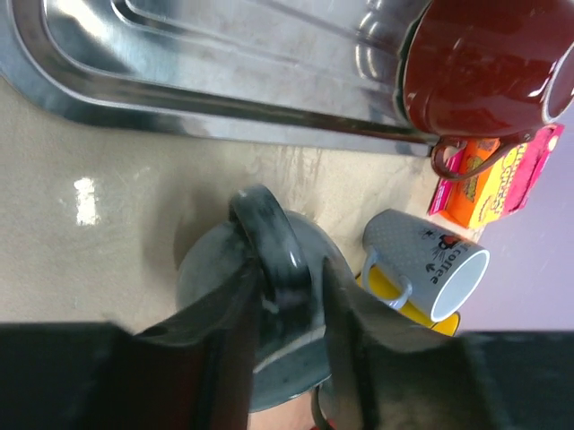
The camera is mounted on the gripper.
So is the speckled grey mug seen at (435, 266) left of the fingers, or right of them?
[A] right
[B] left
[A] right
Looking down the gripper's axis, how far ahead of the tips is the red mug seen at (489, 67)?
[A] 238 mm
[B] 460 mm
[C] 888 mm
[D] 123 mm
[D] 123 mm
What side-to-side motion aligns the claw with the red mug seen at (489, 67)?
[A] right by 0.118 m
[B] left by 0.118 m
[A] right by 0.118 m
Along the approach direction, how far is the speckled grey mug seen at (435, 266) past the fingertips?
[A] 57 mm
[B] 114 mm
[A] 57 mm
